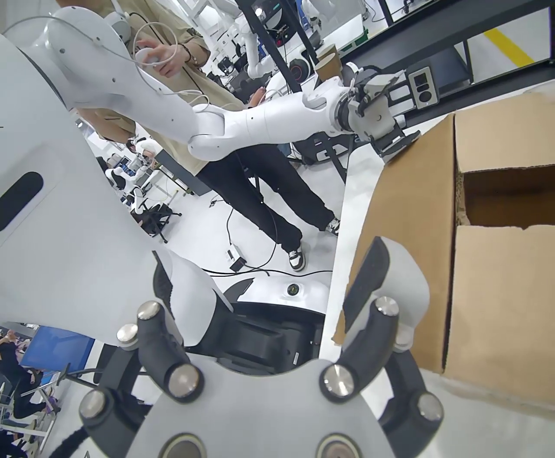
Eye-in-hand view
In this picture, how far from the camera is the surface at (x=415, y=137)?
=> approximately 31.0 cm
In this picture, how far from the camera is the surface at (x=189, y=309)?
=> approximately 45.2 cm
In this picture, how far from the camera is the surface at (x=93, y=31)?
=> approximately 28.5 cm
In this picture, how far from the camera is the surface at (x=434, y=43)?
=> approximately 44.8 cm
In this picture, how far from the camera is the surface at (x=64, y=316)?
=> approximately 28.9 cm
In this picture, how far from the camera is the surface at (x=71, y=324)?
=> approximately 30.3 cm
